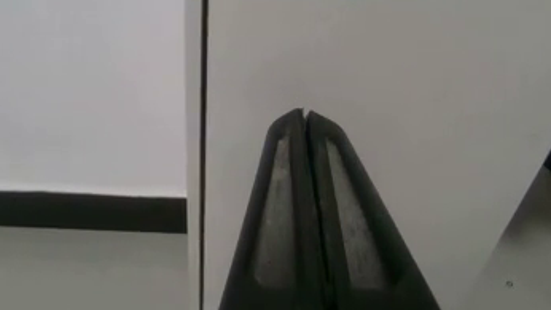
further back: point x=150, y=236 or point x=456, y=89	Point x=150, y=236.
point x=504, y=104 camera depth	0.181m.
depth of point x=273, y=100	0.168m.
